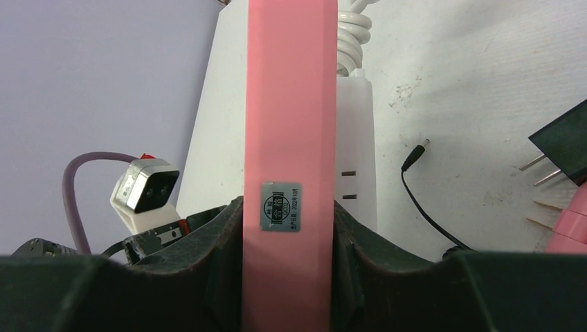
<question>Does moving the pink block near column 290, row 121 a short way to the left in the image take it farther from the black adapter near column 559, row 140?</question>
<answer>yes</answer>
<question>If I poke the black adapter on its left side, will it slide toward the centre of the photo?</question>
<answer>no</answer>
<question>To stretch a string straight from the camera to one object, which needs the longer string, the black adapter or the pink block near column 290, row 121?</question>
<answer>the black adapter</answer>
